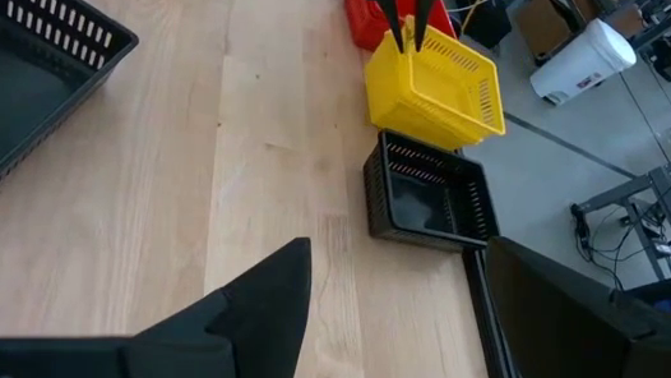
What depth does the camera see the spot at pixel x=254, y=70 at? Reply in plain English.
Close to 43.9 cm.
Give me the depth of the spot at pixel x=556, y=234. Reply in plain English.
227.9 cm from the camera.
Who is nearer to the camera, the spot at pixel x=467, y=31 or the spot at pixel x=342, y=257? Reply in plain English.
The nearer one is the spot at pixel x=342, y=257.
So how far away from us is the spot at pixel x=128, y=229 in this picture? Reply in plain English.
Its depth is about 30.6 cm.
